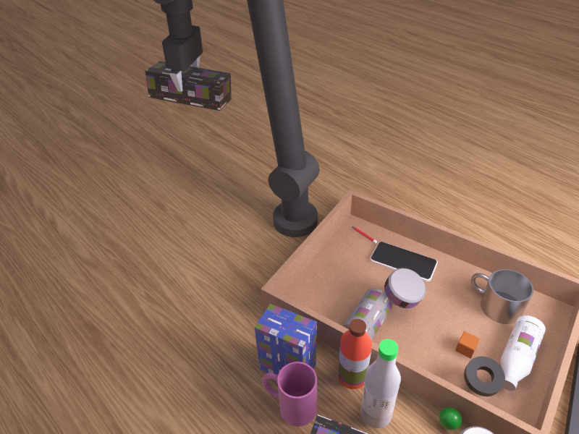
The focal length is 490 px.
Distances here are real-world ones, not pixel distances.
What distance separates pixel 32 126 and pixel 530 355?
168.9cm

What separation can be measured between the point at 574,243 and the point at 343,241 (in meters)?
0.59

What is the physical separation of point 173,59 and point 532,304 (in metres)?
0.99

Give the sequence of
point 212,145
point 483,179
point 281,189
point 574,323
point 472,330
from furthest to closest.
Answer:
point 212,145
point 483,179
point 281,189
point 472,330
point 574,323

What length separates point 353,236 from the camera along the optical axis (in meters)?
1.30

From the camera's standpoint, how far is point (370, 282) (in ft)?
3.88

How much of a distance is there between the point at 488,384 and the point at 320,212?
2.042 ft

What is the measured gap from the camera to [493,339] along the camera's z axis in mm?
1060

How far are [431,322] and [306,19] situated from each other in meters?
1.75

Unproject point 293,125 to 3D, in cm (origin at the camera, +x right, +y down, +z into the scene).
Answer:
(0.9, -20.6, 111.5)

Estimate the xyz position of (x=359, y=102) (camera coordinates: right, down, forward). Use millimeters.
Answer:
(254, -417, 1799)

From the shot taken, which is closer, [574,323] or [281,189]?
[574,323]

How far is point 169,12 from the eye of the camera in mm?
1074

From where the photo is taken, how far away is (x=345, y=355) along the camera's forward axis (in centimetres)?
92.1

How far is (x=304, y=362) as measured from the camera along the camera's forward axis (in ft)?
3.07

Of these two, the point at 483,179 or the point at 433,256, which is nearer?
the point at 433,256

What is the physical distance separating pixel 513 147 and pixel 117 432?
1.36 metres

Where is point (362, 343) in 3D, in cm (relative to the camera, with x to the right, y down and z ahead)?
(13.2, 23.1, 90.0)

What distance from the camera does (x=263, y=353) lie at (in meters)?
0.97

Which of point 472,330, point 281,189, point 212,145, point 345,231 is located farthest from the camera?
point 212,145

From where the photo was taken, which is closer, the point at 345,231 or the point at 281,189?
the point at 281,189

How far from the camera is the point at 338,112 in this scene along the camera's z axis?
1753 millimetres

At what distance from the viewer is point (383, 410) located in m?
0.88
